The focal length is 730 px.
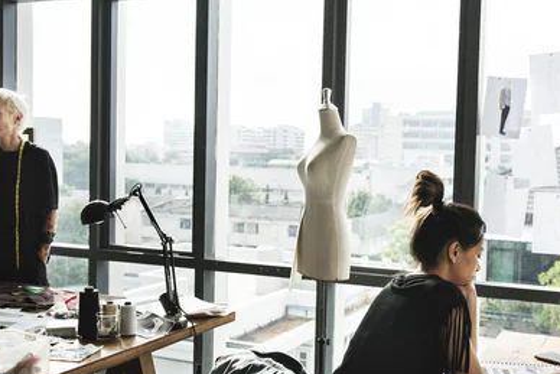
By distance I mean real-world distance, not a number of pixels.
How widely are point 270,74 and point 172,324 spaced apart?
5.94ft

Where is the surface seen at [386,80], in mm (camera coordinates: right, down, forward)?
(532, -535, 3632)

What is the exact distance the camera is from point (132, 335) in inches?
95.6

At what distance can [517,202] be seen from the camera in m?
3.30

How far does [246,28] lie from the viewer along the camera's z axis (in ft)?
13.2

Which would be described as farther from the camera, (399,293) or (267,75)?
(267,75)

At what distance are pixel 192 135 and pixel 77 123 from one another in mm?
815

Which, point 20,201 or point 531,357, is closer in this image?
point 531,357

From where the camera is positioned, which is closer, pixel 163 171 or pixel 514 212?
pixel 514 212

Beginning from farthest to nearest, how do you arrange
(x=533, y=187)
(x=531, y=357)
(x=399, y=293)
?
(x=533, y=187) → (x=531, y=357) → (x=399, y=293)

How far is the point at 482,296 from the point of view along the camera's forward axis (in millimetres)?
3345

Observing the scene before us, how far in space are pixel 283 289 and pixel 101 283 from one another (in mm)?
1197

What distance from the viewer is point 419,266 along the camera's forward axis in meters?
2.14

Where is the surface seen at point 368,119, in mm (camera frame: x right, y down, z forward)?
(451, -344, 3675)

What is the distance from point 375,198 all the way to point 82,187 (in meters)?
1.87

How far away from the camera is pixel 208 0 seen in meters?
3.98

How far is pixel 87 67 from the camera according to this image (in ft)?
14.6

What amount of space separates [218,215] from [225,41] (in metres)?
0.97

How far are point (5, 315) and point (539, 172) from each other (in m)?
2.30

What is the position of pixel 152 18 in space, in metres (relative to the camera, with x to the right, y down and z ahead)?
(-0.74, -0.98, 4.30)

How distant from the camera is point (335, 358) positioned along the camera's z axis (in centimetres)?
378

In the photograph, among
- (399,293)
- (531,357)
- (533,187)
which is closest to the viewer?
(399,293)

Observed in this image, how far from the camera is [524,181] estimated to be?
328 centimetres
